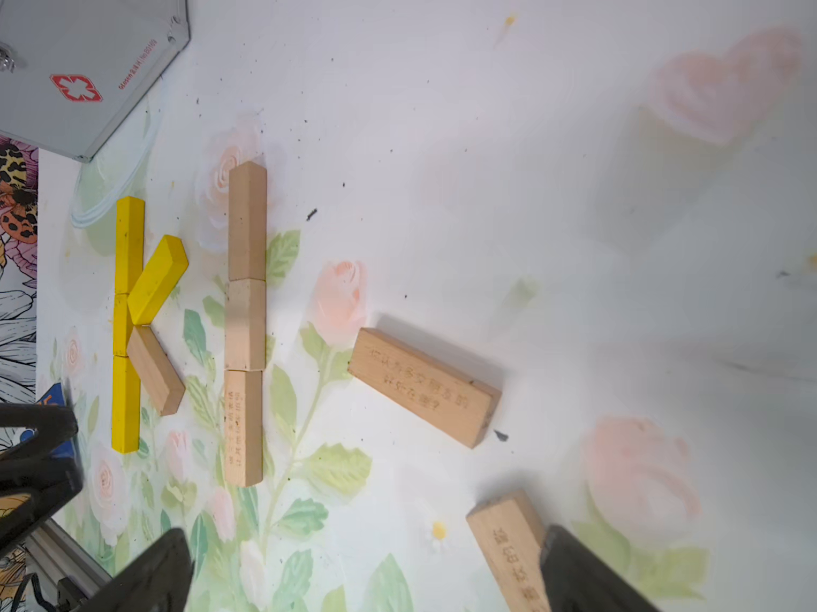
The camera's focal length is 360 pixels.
In the gripper's forward direction, the gap from the tips to the wood block at (456, 402) measures 7 centimeters.
Measured sideways from the fingers, the position of the wood block at (456, 402) is 4 centimeters to the right.
